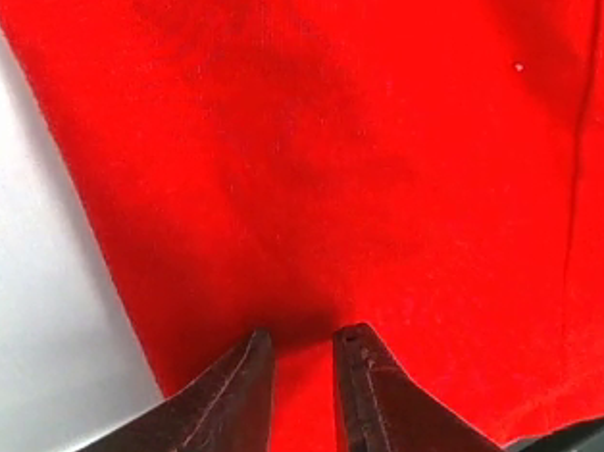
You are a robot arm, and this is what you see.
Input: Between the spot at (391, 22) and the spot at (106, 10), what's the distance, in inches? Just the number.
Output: 1.9
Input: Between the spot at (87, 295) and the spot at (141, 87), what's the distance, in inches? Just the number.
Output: 1.5
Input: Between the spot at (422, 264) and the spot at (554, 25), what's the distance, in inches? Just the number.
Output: 2.1
